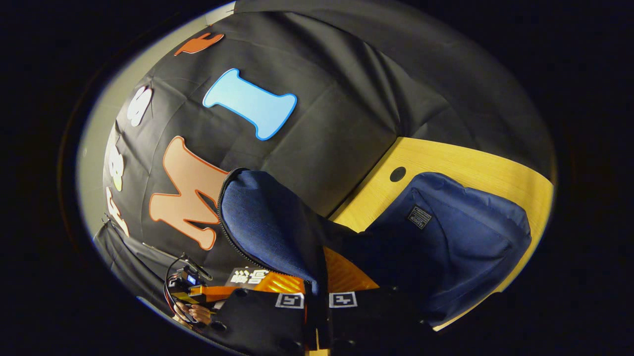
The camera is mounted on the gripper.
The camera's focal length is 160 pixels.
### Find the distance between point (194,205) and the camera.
Around 39.9 centimetres

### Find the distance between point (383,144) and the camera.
Around 51.1 centimetres

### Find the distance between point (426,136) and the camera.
Around 43.4 centimetres

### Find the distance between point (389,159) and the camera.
Around 51.1 centimetres

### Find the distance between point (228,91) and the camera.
Around 35.1 centimetres

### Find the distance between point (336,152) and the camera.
Around 47.0 centimetres

